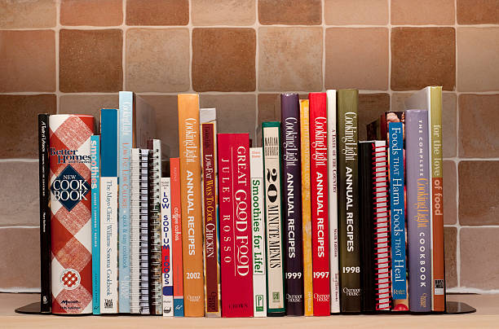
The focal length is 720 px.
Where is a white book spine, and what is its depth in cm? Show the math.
Location: (333, 202)
Edges: (331, 89), (334, 311)
Span in the image = √((334 - 331)² + (311 - 89)²) = 222 px
True span ≈ 28.6 cm
Depth = focal length × true span / span in the image = 720 × 28.6 / 222 = 92.8 cm
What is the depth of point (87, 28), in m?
1.10
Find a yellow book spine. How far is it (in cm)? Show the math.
Location: (191, 204)
Edges: (187, 94), (194, 315)
Span in the image = √((194 - 187)² + (315 - 94)²) = 221 px
True span ≈ 28.6 cm
Depth = focal length × true span / span in the image = 720 × 28.6 / 221 = 93.2 cm
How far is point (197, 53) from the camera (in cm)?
110.4
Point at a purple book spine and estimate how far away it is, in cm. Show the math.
Location: (292, 203)
Edges: (289, 94), (295, 313)
Span in the image = √((295 - 289)² + (313 - 94)²) = 219 px
True span ≈ 28.3 cm
Depth = focal length × true span / span in the image = 720 × 28.3 / 219 = 93.0 cm
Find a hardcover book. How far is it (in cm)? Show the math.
Location: (349, 202)
Edges: (346, 89), (351, 311)
Span in the image = √((351 - 346)² + (311 - 89)²) = 222 px
True span ≈ 28.6 cm
Depth = focal length × true span / span in the image = 720 × 28.6 / 222 = 92.8 cm
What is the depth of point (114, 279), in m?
0.92
